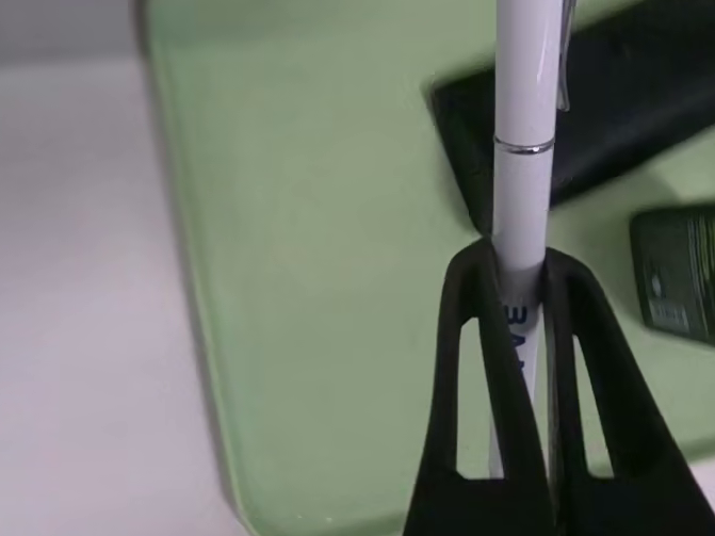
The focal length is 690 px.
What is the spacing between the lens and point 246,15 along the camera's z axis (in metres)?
0.308

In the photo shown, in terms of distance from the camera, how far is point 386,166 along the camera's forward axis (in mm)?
315

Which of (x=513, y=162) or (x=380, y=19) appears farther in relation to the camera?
(x=380, y=19)

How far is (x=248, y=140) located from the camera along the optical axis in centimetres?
31.0

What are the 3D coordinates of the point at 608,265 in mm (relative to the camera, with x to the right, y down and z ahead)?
(124, -1, 326)

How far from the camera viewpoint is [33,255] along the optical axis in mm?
305

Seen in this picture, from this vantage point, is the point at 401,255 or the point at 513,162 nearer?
the point at 513,162

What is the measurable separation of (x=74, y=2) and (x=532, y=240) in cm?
26.9

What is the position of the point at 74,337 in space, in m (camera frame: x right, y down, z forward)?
(-0.116, 0.029, 0.307)

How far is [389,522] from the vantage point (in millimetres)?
319

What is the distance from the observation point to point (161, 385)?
310 mm

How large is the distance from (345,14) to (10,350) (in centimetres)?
20.0

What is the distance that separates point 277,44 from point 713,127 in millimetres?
201

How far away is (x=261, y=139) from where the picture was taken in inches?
12.21

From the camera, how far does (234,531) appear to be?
1.032 ft

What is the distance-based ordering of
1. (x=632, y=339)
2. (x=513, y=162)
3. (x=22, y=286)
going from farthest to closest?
(x=632, y=339)
(x=22, y=286)
(x=513, y=162)

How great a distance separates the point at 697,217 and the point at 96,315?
0.254 m

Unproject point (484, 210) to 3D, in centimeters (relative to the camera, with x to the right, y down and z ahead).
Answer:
(5.7, -2.5, 30.2)

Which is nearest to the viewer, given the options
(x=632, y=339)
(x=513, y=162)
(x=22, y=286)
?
(x=513, y=162)

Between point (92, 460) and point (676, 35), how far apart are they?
12.37 inches

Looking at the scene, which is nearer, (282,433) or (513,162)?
(513,162)

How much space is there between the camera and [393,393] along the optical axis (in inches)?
12.51

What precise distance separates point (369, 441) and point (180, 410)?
0.083 meters
